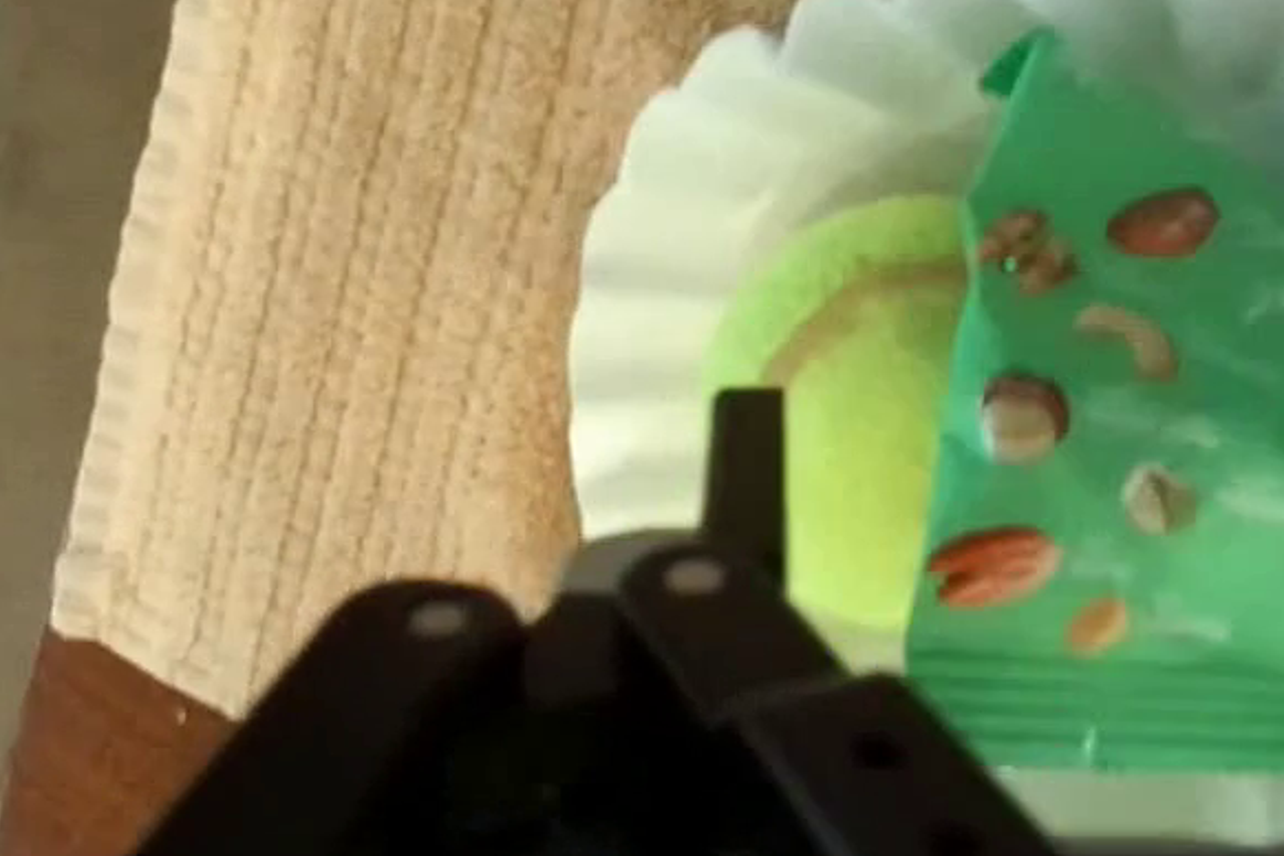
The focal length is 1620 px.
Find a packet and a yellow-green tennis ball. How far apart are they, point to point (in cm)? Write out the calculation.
Packet: at (1124, 645), depth ≈ 17.8 cm
Yellow-green tennis ball: at (839, 321), depth ≈ 21.8 cm
Offset across the image ≈ 4.6 cm
Depth offset = 21.8 − 17.8 = 4.0 cm
Straight-line distance = √(offset across the image² + depth offset²) = √(4.6² + 4.0²) = 6.1 cm
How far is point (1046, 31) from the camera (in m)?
0.20
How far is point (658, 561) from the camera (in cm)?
12.5
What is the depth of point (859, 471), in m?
0.21
